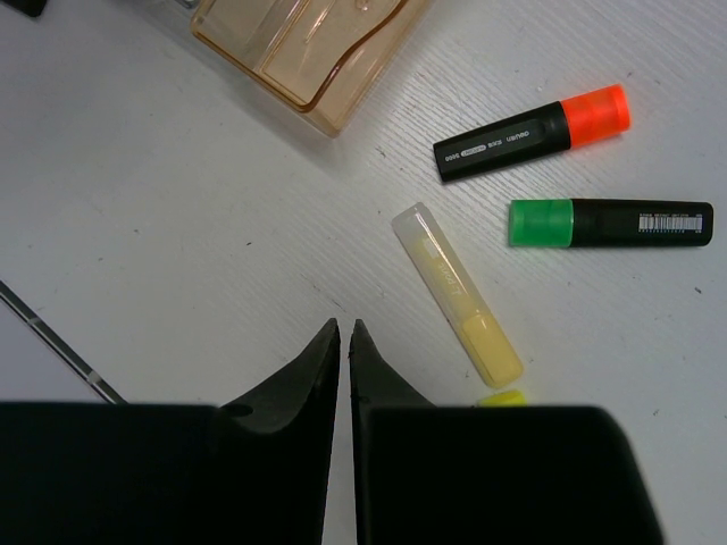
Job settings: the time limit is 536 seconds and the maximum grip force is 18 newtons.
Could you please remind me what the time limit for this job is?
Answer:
The time limit is 536 seconds.
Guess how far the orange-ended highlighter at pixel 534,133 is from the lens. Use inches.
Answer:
9.6
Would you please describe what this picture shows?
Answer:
A dark two-fingered gripper is above a pale surface holding two black highlighters with orange and green caps, a translucent pale-yellow stick-like item, and part of a clear amber-tinted container.
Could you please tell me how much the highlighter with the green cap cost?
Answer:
I can't tell from the photo.
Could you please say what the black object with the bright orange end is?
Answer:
It appears to be a highlighter pen with an orange cap.
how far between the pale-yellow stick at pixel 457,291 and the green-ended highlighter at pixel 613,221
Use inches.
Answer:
3.6
